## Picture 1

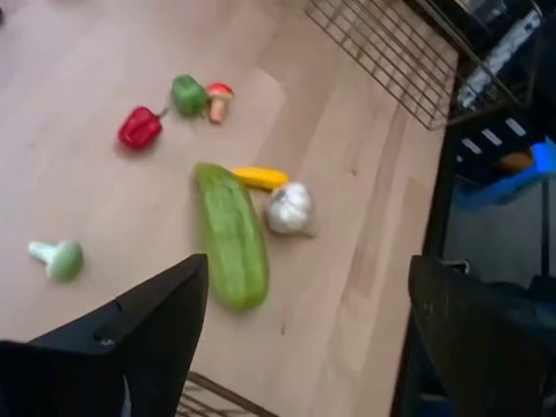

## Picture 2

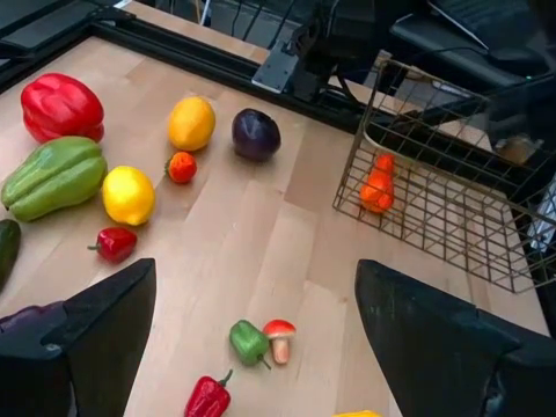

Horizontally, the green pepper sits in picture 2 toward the left.
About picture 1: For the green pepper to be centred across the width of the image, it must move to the right.
